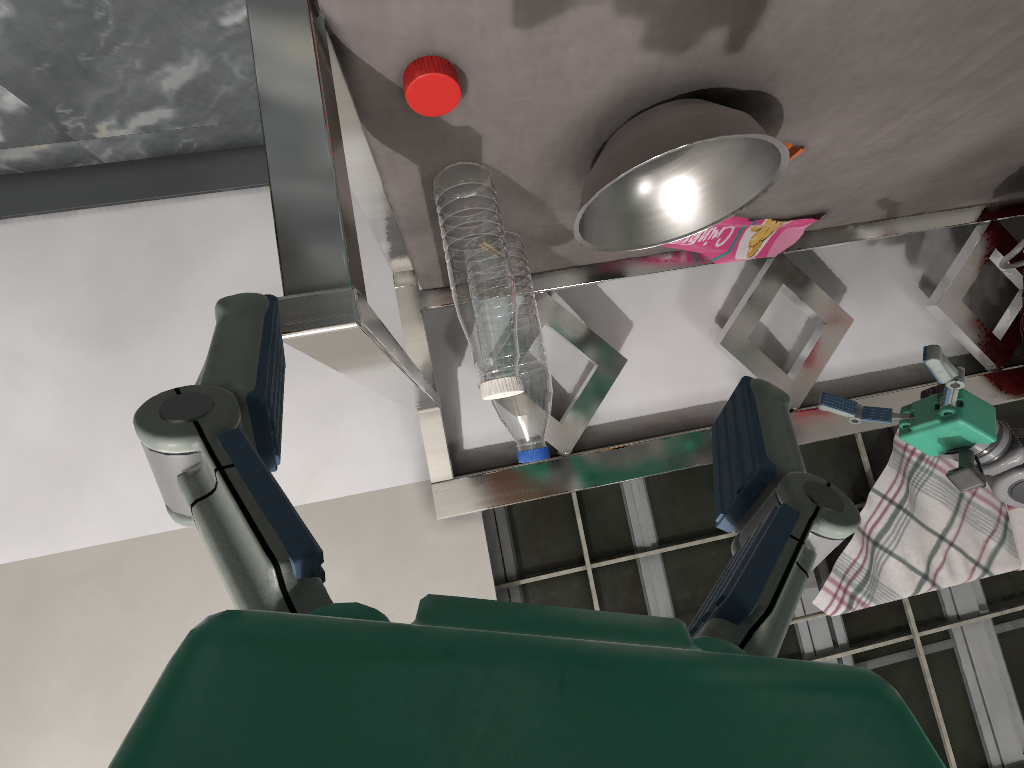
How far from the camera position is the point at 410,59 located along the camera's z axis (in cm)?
32.2

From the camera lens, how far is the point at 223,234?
0.90 meters

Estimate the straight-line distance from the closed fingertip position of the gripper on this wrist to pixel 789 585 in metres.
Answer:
0.08

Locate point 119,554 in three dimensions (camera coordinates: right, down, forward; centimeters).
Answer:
(-71.6, 31.1, 80.6)

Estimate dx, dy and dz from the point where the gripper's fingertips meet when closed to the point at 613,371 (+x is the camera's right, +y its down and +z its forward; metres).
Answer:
(0.193, -0.020, 0.716)

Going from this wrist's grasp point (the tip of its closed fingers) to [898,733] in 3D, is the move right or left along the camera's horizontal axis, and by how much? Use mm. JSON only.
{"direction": "right", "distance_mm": 35}

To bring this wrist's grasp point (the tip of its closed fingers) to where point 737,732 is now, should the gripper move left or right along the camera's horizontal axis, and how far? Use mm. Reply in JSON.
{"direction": "right", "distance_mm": 19}

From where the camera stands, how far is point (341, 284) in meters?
0.26

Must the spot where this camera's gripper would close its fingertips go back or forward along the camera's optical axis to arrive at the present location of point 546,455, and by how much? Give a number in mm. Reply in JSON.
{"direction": "forward", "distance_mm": 459}

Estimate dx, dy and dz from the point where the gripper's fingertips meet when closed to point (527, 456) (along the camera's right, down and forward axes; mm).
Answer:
(19, 99, 454)

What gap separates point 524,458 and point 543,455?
0.03 m

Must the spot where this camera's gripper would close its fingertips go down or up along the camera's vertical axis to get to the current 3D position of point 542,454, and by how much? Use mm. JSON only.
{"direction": "down", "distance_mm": 97}

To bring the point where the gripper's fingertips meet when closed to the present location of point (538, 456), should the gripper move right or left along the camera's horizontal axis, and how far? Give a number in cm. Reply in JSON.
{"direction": "right", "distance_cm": 3.3}

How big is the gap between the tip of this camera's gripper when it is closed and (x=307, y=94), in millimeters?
264

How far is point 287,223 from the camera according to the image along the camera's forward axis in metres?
0.26

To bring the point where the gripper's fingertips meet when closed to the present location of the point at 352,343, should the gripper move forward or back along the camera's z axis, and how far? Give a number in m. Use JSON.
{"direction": "forward", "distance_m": 0.151}

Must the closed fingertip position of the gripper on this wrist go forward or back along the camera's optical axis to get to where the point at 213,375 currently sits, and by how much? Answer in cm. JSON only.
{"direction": "back", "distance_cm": 4.2}

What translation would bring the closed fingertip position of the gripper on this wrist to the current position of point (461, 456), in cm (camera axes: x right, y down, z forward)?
(-10.1, 14.8, 75.0)
